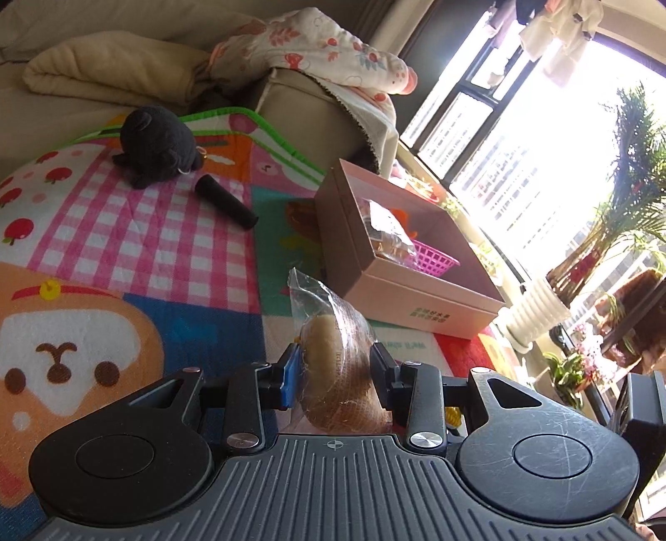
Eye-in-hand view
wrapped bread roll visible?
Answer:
Yep
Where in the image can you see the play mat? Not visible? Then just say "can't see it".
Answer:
(124, 232)
